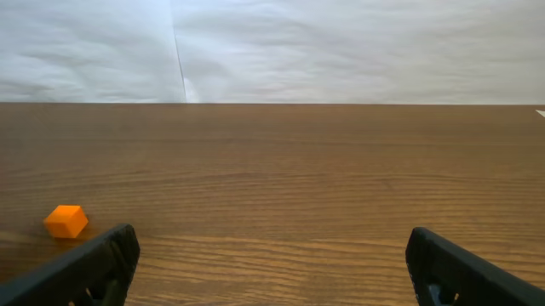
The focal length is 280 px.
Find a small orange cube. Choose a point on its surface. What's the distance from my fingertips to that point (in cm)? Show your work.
Where the fingertips would meet: at (272, 241), depth: about 9.9 cm
Small orange cube: at (65, 222), depth: about 30.6 cm
Forward = object depth - fingertip depth = 30.6 - 9.9 = 20.7 cm
Right of the fingertips: about -22.8 cm
Down from the fingertips: about 4.3 cm
Straight-line distance = sqrt(forward^2 + right^2 + down^2) = sqrt(20.7^2 + (-22.8)^2 + 4.3^2) = 31.1 cm
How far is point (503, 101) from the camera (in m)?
0.612
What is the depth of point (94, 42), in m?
0.582
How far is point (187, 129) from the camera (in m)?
0.538
